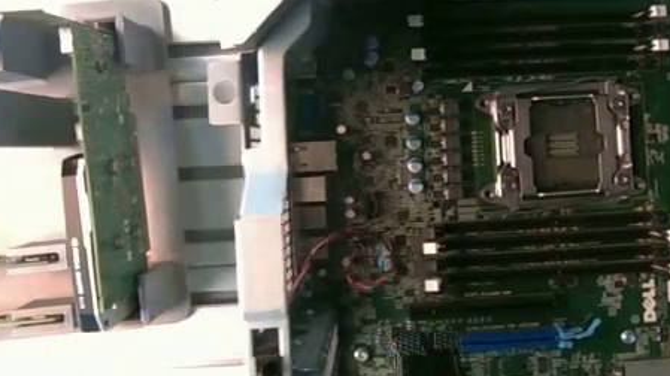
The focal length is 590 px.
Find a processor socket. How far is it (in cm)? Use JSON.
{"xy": [564, 133], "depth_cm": 36.4}
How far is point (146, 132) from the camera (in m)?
0.372
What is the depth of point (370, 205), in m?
0.360
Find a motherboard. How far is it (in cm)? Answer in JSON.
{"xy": [511, 166], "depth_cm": 35.9}
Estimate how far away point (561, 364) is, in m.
0.362
